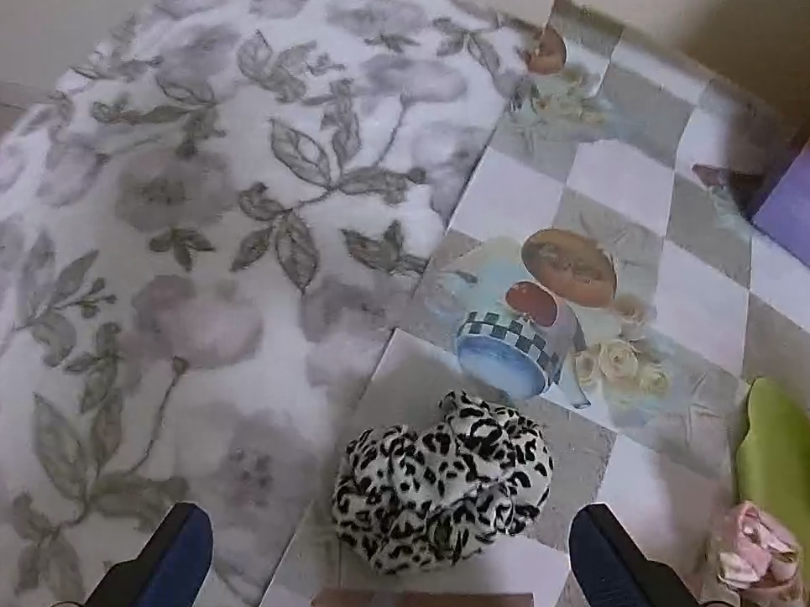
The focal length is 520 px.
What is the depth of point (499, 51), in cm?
30.0
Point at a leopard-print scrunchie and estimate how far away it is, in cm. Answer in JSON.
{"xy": [442, 484], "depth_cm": 17.6}
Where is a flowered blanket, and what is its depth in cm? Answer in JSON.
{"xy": [71, 264], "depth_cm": 23.3}
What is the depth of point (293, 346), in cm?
22.7
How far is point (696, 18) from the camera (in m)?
0.258
